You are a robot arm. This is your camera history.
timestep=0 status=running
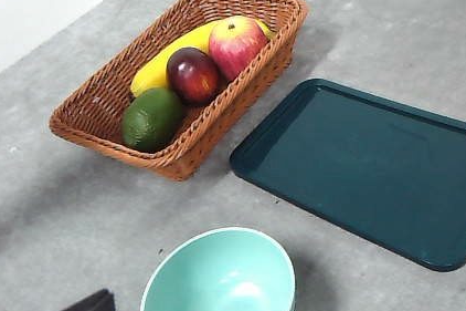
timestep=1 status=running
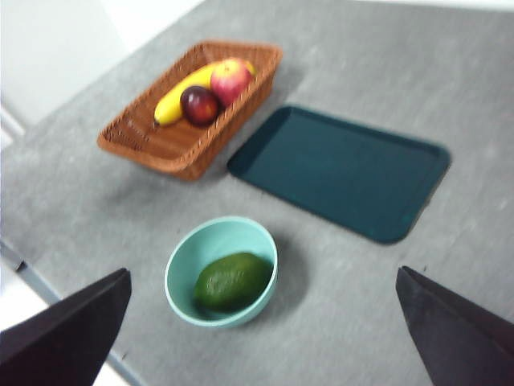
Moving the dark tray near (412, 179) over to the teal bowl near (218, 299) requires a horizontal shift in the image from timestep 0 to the left.
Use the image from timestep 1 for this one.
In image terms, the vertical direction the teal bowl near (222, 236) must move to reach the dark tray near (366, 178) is up.
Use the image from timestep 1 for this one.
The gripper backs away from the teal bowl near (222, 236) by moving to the right.
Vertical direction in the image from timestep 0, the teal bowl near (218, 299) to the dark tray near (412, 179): up.
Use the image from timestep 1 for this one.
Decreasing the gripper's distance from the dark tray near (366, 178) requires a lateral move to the right.
